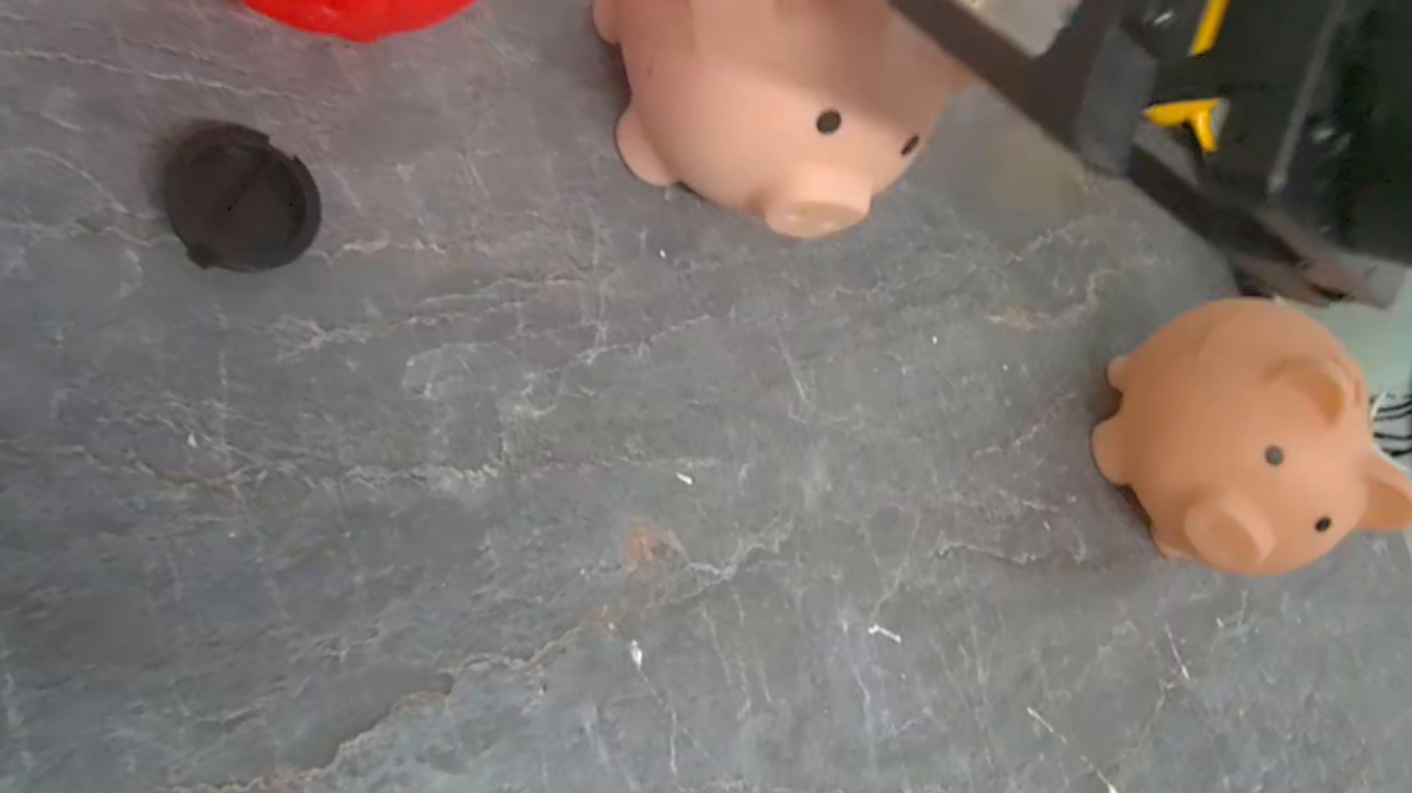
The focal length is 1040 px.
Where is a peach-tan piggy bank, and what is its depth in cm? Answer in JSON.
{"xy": [1254, 437], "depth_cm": 42.1}
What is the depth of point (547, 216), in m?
0.321
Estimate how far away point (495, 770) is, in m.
0.253
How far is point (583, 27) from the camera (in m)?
0.361
